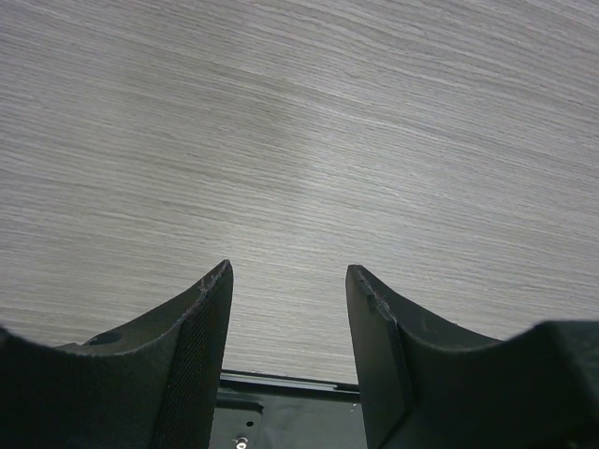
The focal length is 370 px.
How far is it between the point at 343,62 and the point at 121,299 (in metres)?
0.231

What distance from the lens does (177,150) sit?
0.791 ft

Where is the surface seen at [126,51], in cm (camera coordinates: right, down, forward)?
(-10.4, -10.5, 21.8)

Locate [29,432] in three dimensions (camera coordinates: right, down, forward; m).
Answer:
(-0.029, 0.022, 0.039)

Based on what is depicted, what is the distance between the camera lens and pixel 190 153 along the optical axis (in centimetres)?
24.3

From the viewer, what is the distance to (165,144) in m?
0.239

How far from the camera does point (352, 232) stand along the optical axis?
0.279m

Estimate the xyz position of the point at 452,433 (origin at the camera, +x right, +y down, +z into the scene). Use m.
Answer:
(0.025, 0.034, 0.059)

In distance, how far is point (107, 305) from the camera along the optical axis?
0.271m

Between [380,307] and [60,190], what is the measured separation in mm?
233

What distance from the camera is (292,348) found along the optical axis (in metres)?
0.308

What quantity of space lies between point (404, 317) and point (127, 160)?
8.41 inches

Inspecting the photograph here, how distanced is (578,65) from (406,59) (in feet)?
0.424

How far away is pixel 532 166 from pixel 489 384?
0.942 ft

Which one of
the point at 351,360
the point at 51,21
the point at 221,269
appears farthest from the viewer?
the point at 351,360

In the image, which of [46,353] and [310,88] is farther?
[310,88]

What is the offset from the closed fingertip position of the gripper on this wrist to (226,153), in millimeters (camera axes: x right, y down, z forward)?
(-46, -67, 97)

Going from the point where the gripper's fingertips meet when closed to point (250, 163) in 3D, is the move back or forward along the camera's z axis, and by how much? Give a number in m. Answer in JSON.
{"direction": "forward", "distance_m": 0.101}

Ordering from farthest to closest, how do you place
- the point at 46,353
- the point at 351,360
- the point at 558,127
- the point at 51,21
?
the point at 351,360
the point at 558,127
the point at 51,21
the point at 46,353

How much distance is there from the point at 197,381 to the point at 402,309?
2.20 inches

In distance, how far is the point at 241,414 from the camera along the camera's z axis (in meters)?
0.319

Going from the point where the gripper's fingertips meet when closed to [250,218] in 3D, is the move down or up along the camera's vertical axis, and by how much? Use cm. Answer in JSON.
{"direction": "up", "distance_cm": 2.4}

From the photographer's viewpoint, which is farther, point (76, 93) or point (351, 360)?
point (351, 360)

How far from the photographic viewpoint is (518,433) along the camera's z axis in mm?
43

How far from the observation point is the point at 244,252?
0.272 metres

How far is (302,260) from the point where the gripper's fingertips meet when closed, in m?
0.132

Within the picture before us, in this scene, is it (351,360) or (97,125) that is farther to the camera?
(351,360)
